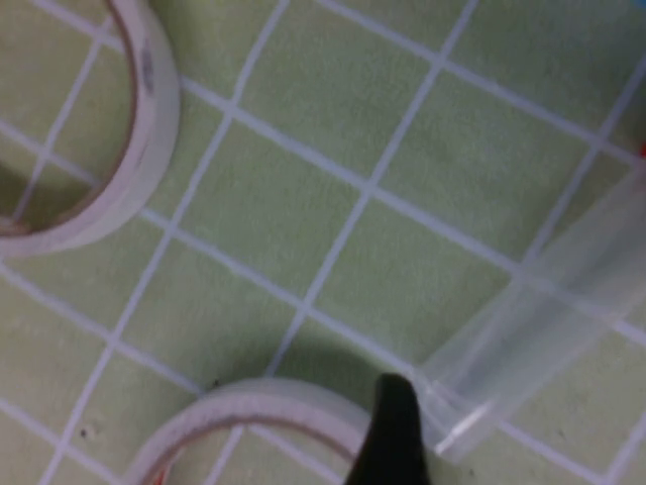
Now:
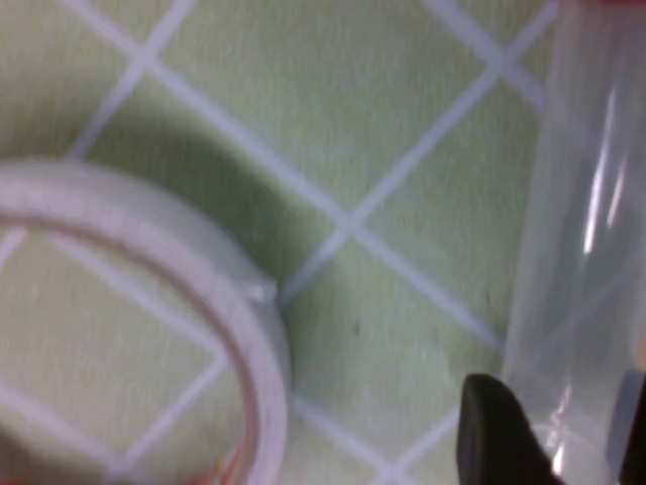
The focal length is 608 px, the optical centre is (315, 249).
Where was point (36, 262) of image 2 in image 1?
[250, 448]
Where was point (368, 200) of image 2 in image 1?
[459, 374]
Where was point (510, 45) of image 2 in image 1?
[525, 263]
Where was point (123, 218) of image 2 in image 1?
[304, 409]
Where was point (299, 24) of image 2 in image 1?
[391, 275]
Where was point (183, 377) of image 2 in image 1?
out of view
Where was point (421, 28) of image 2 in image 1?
[465, 263]
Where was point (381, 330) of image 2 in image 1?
[492, 470]
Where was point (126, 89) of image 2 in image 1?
[295, 329]
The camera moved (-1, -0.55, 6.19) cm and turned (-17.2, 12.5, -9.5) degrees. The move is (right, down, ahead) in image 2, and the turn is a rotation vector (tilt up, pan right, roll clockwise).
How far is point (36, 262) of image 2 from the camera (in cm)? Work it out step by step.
Match in image 1: (250, 448)
Lens distortion: small
Without the rotation = (250, 448) rotated by (17.2, -12.5, 9.5) degrees = (99, 240)
Shift in x = 99 - 36 = 63 px
Pixels from centre = 99 - 315 = -216 px
Depth = (focal length * move right - pixels from centre * move ahead) / shift = (608 * (-1) - (-216) * 6.19) / 63 = (-608 - (-1337.04)) / 63 = 729.04 / 63 = 11.6 cm
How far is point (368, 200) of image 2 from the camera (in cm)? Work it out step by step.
Match in image 1: (459, 374)
Lens distortion: small
Without the rotation = (459, 374) rotated by (17.2, -12.5, 9.5) degrees = (315, 199)
Shift in x = 315 - 368 = -53 px
Pixels from centre = 315 - 315 = 0 px
Depth = (focal length * move right - pixels from centre * move ahead) / shift = (608 * (-1) - 0 * 6.19) / (-53) = (-608 - 0) / (-53) = -608 / (-53) = 11.5 cm
